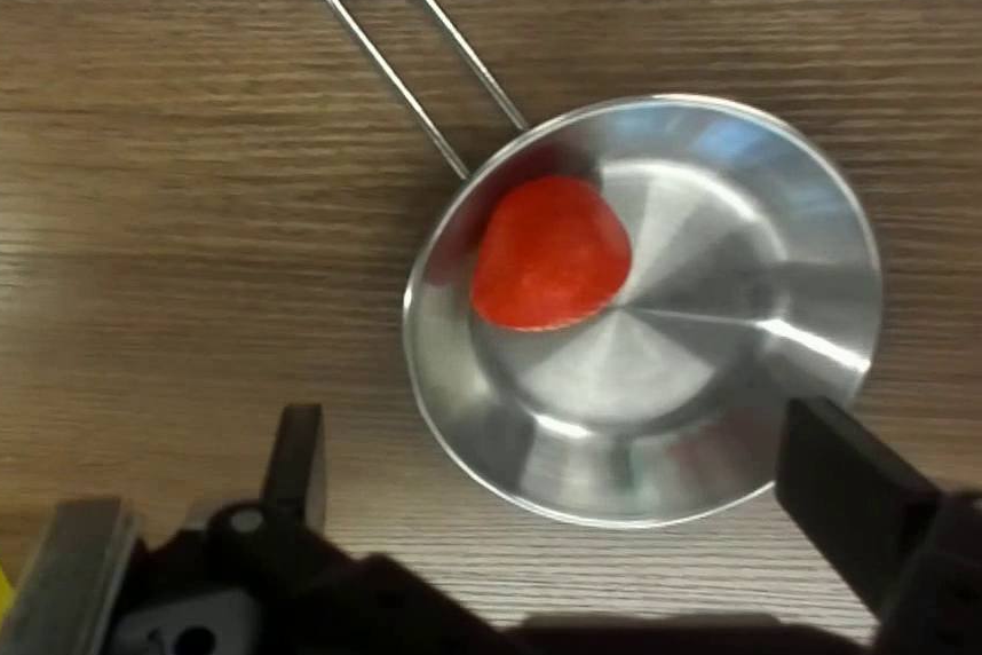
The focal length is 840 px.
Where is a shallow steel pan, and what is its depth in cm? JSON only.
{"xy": [703, 371], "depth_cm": 26.6}
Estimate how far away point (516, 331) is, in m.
0.268
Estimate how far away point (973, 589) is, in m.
0.092
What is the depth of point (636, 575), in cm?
30.3
